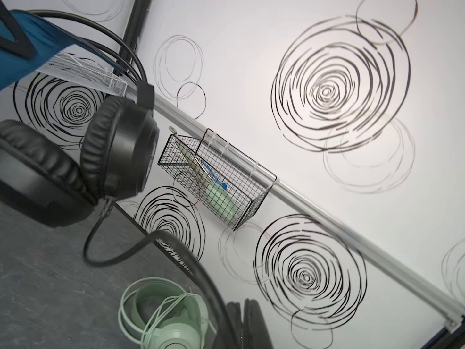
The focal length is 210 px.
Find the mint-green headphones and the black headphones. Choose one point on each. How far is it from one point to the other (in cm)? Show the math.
Mint-green headphones: at (171, 341), depth ~ 44.7 cm
Black headphones: at (19, 167), depth ~ 16.0 cm
Difference in the image plane ~ 31.3 cm
Depth difference = 44.7 - 16.0 = 28.7 cm
Straight-line distance = sqrt(difference in the image plane**2 + depth difference**2) = sqrt(31.3**2 + 28.7**2) = 42.5 cm
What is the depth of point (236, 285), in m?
0.721
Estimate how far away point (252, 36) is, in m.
0.621
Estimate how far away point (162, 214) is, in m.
0.816
